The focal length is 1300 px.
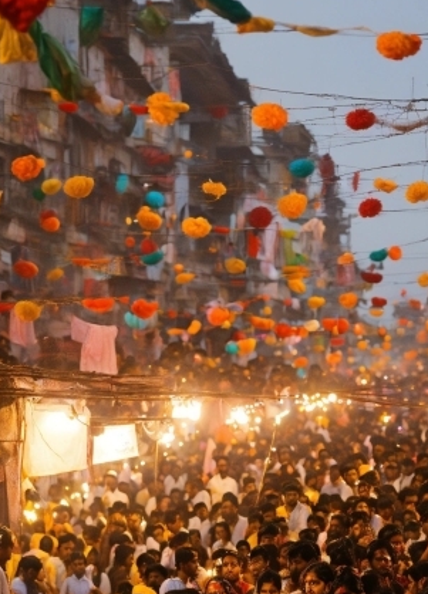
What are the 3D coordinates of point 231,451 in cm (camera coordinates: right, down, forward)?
(42, 381, 3204)

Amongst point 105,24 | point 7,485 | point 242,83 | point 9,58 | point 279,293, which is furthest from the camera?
point 279,293

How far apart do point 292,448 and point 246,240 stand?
57.7 ft

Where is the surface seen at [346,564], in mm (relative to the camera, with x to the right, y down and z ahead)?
(1172, 2377, 11401)

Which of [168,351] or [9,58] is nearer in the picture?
[9,58]

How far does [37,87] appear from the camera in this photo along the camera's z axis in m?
32.8

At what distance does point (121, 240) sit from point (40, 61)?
32.5 meters

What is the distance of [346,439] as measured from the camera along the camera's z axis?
3809 cm

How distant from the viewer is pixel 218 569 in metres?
12.0

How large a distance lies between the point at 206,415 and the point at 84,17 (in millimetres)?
18341

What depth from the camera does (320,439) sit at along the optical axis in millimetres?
35235

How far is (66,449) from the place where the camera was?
17286mm

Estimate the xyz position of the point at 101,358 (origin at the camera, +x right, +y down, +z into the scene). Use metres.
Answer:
(-2.17, 1.20, 25.23)

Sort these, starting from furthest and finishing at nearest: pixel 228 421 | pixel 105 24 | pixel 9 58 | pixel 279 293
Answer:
1. pixel 279 293
2. pixel 105 24
3. pixel 228 421
4. pixel 9 58

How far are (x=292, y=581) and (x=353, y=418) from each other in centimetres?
4178

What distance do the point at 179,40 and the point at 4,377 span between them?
3289 centimetres

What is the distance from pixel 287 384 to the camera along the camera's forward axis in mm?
34996

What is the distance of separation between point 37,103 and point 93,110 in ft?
19.7

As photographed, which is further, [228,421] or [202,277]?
[202,277]

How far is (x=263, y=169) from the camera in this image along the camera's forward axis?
2713 inches

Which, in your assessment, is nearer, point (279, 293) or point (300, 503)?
point (300, 503)

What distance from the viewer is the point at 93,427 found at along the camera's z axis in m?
20.4

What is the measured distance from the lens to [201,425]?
1189 inches
